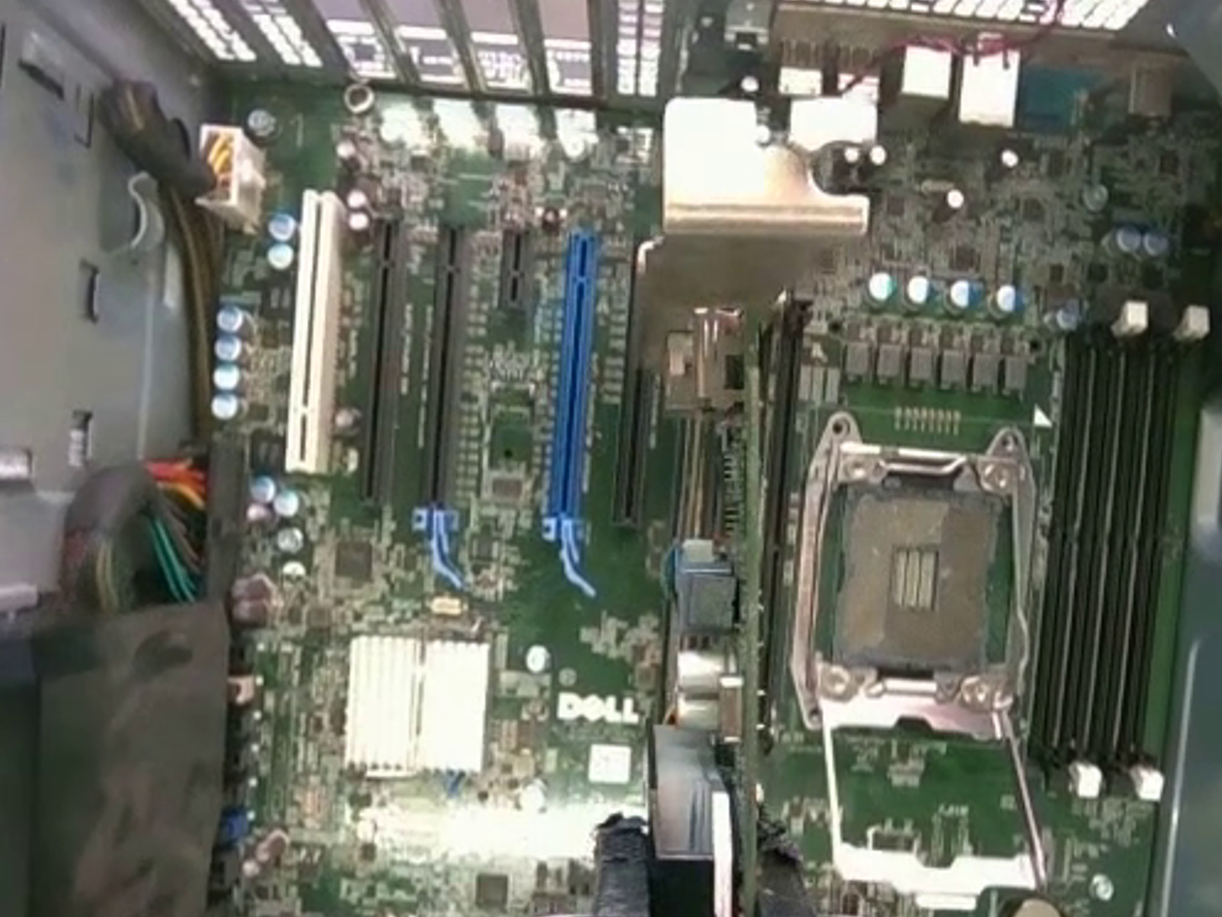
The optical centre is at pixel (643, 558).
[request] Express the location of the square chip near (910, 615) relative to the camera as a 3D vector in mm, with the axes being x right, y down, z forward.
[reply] (87, 19, 317)
